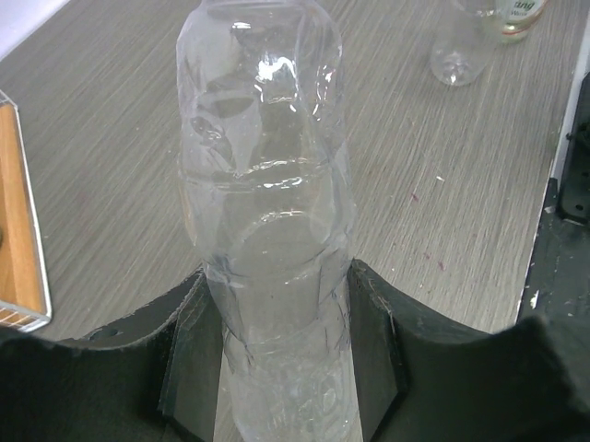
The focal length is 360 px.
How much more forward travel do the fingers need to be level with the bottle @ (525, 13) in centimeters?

35

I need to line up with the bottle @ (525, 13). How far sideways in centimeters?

26 to the right

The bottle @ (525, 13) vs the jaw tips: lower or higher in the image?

higher

